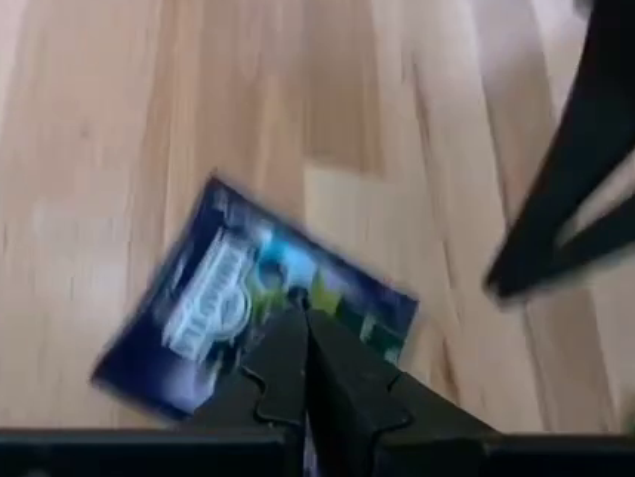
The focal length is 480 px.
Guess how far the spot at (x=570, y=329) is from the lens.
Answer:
About 19.3 centimeters.
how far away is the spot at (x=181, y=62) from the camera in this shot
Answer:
About 14.4 centimeters.
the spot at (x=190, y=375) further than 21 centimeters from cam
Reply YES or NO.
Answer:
NO.
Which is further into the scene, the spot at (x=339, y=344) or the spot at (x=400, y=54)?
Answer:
The spot at (x=400, y=54).
